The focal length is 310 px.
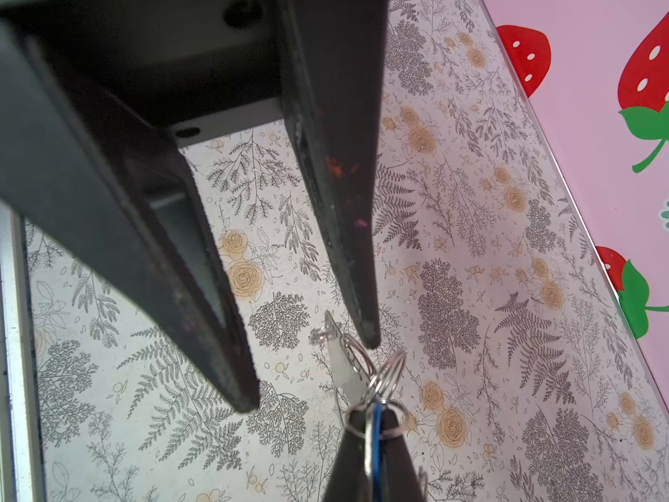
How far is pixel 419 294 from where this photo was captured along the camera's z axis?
39.4cm

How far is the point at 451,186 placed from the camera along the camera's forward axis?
0.451m

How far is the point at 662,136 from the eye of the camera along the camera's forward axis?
382 mm

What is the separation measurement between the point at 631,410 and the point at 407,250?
0.392 metres

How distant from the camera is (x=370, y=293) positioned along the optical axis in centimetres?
7.7

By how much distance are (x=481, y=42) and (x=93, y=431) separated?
0.753 metres

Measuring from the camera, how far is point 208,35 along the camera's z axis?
6.8 centimetres

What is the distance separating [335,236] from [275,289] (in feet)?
0.993

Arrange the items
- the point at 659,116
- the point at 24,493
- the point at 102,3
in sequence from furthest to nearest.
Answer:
the point at 659,116
the point at 24,493
the point at 102,3

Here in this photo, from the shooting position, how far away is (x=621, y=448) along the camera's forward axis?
381 mm

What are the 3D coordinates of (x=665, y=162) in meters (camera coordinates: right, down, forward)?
(0.463, -0.117, 0.384)

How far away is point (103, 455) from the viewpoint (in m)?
0.302

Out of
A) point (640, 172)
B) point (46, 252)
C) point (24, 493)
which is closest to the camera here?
point (24, 493)

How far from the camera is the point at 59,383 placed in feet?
1.028

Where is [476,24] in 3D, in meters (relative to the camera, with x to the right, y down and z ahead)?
(0.272, -0.403, 0.568)

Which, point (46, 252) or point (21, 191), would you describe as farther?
point (46, 252)

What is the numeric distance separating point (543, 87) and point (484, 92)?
0.402ft

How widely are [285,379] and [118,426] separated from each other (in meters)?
0.148

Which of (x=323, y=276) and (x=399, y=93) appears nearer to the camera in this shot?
(x=323, y=276)

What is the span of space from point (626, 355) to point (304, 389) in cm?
48.1

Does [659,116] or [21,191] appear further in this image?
[659,116]

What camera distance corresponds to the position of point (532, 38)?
1.746ft

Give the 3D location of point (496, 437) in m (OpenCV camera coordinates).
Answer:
(0.198, 0.214, 0.359)
